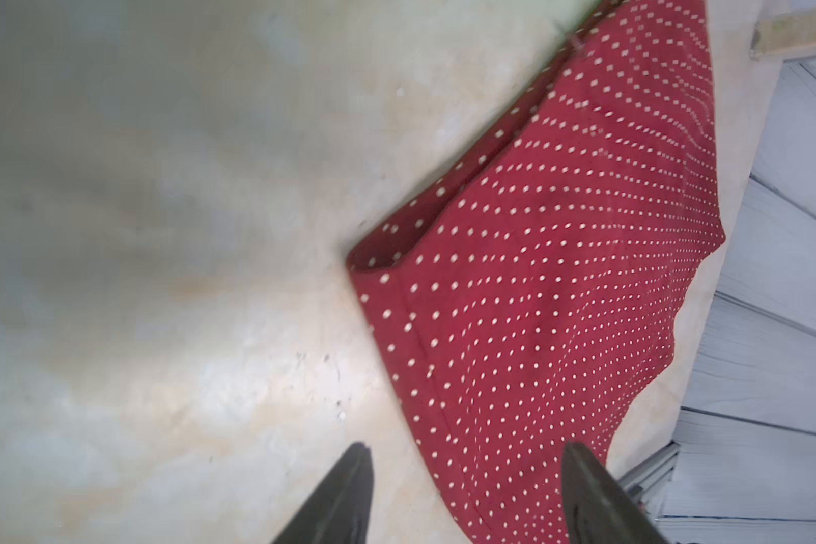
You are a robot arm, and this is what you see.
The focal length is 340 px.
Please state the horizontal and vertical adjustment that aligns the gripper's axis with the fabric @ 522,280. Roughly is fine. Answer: Go 5 cm right and 3 cm down.
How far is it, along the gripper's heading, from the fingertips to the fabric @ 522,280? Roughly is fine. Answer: 13 cm or so.
